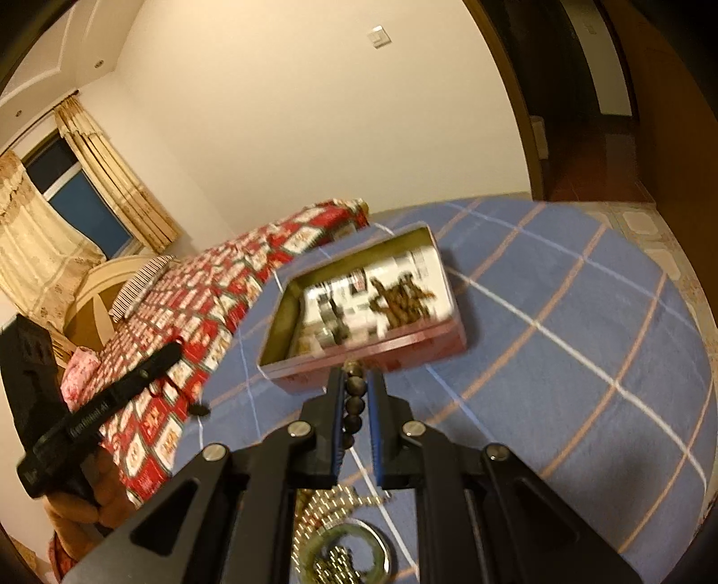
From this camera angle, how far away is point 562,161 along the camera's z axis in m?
1.27

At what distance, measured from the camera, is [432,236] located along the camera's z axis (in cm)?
27.0

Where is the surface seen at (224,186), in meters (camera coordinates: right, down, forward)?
(-1.039, -0.986, 1.930)

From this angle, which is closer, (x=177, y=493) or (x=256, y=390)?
(x=177, y=493)

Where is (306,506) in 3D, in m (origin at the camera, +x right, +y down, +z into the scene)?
(-0.036, 0.161, 0.177)

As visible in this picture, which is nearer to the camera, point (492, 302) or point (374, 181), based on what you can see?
point (492, 302)

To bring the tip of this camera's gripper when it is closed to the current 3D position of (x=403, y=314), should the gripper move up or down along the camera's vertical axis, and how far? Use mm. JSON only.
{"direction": "up", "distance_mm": 29}

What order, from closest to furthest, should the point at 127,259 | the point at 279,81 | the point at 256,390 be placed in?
1. the point at 256,390
2. the point at 279,81
3. the point at 127,259

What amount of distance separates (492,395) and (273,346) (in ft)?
0.75

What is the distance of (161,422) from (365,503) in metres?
0.41

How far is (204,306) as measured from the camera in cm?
57.7

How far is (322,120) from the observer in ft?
4.11

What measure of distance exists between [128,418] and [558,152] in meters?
2.65

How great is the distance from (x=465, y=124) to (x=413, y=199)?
1.807 ft

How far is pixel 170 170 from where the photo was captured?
1.85m

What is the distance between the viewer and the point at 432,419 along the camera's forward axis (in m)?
0.19

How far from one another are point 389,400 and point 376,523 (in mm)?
133

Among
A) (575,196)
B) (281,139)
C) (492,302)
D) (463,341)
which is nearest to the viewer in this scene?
(463,341)

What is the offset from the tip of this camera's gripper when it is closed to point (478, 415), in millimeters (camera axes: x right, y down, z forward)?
(92, 43, 45)

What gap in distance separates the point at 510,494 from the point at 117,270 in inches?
94.43

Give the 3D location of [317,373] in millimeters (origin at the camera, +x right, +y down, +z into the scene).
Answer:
(-31, 62, 250)

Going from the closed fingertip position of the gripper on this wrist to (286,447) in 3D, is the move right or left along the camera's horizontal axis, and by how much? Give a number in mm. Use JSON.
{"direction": "left", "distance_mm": 19}

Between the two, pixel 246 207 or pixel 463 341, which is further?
pixel 246 207

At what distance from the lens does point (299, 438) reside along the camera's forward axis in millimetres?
74

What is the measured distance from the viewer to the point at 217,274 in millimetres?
733

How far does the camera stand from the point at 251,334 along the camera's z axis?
393 millimetres

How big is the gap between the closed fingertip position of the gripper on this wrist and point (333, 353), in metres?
0.10
